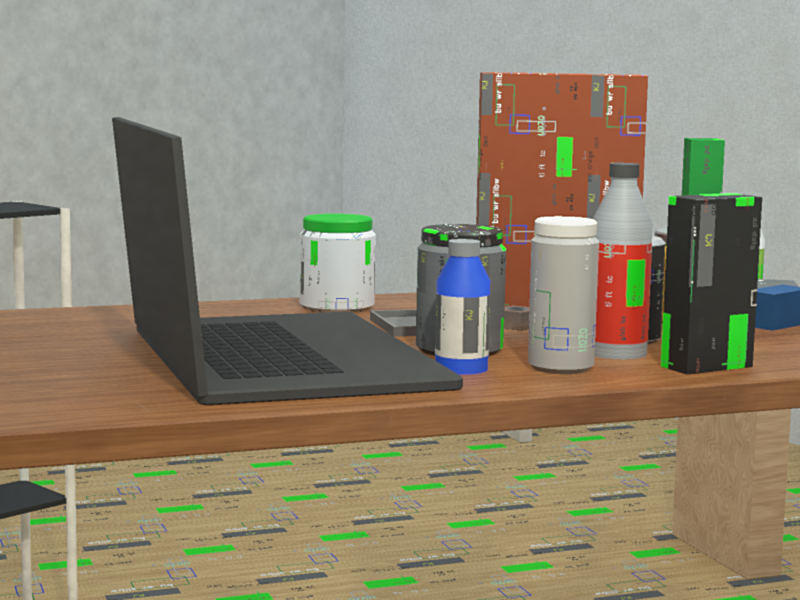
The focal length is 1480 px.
**Question:** Depth estimate for the bottle at <623, 267>, please. No need to be exact. Answer in a sentence.
**Answer:** I'd say 1.5 m.

**Question:** Compare the depth of the spot at pixel <392, 320> and the spot at pixel <346, 357>; which is closer to the camera? Answer in a sentence.
**Answer:** The closer one is the spot at pixel <346, 357>.

**Question:** Which of the box at <711, 282> or the spot at pixel <317, 561> is the shorter distance from the camera? Tell me briefly.
**Answer:** The box at <711, 282>, it seems.

**Question:** Tell me whether the spot at pixel <331, 32> is closer to the camera than the laptop at <240, 342>.
**Answer:** No

**Question:** How far away from the viewer does the spot at pixel <574, 261> sit? No need to be exact. Tell me briefly.
**Answer:** About 1.4 m.

